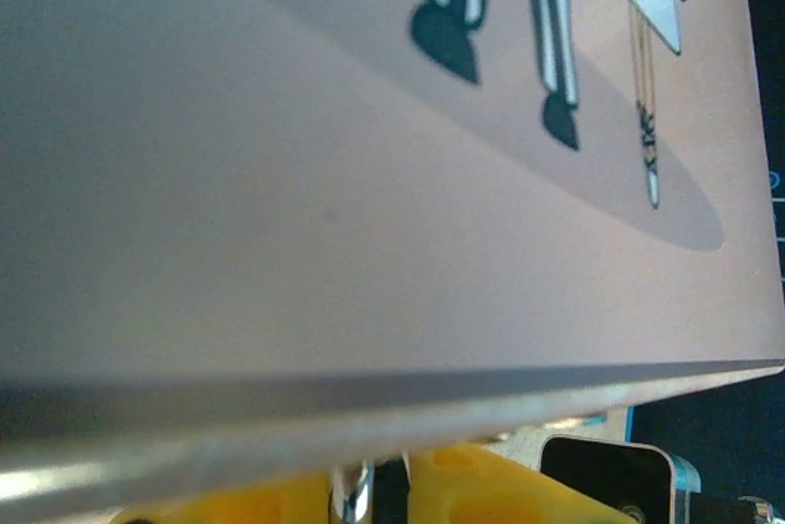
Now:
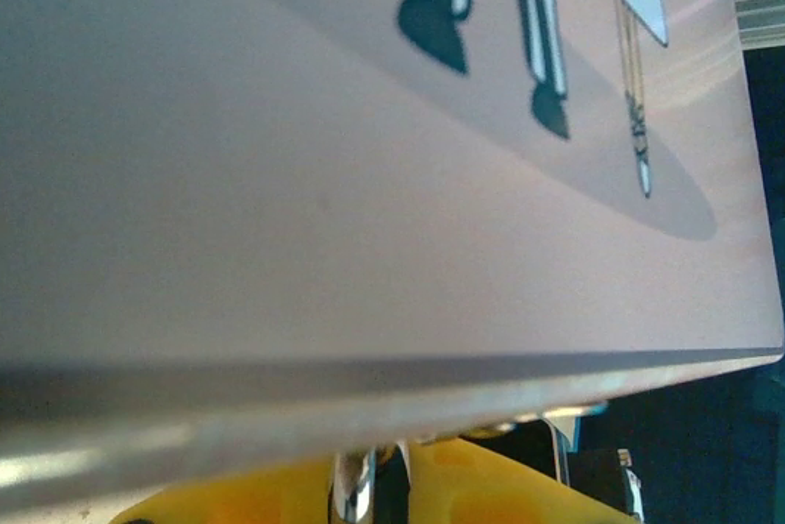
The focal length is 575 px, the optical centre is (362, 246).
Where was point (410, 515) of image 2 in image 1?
on the gripper
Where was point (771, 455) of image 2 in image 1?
out of view
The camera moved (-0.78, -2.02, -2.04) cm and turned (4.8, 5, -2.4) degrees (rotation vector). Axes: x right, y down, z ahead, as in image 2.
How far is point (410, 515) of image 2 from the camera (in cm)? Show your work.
In image 1: it moves with the camera, so can't triangulate
Depth ≈ 6.4 cm
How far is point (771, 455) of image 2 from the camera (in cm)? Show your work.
In image 1: out of view, so can't triangulate
Depth ≈ 52.4 cm
